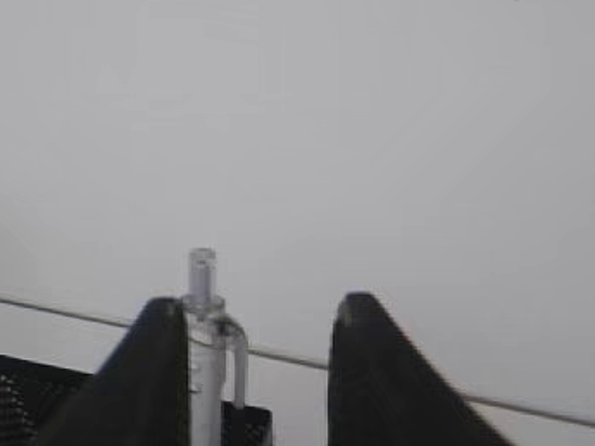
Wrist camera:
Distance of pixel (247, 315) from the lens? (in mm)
Looks like 344 millimeters.

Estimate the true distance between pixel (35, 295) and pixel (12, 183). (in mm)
It's about 68 millimeters.

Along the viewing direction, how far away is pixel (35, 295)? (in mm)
Close to 354 millimeters.

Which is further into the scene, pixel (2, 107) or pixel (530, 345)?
Pixel (2, 107) lies farther out.

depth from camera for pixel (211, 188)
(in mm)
Looks like 389 millimeters.

